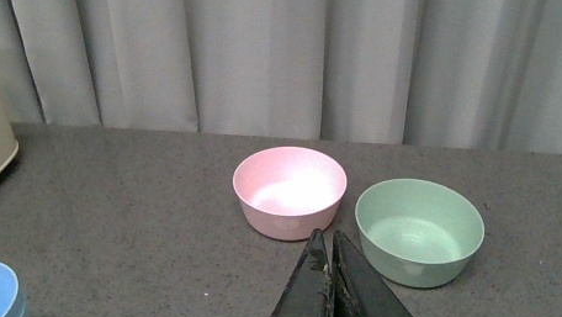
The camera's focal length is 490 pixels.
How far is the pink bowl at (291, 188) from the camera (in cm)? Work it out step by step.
Real size ≈ 11.5 cm
Edges: (236, 193), (344, 193)
Size in the image = 344 − 236 = 108 px
Distance = focal length × real size / size in the image = 490 × 11.5 / 108 = 52.2 cm
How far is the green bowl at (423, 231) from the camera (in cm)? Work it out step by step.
Real size ≈ 11.6 cm
Edges: (361, 233), (483, 233)
Size in the image = 483 − 361 = 122 px
Distance = focal length × real size / size in the image = 490 × 11.6 / 122 = 46.6 cm
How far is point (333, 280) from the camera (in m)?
0.083
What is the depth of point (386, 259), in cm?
43.6
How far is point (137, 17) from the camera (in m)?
0.597
